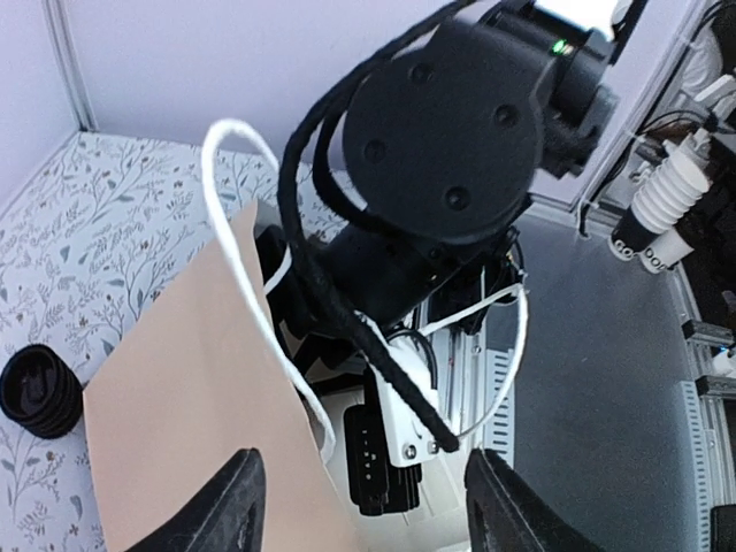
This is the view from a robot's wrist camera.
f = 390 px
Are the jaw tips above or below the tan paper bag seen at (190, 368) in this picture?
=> The jaw tips appear below the tan paper bag seen at (190, 368) in the picture.
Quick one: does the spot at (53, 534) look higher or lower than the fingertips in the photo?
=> The spot at (53, 534) is lower in the photo.
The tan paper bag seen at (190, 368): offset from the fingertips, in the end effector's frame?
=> The TCP reaches the tan paper bag seen at (190, 368) after a tool-frame translation of 9.5 cm to the left, 4.5 cm down and 9.0 cm forward.
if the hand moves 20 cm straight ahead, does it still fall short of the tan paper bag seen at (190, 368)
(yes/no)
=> No
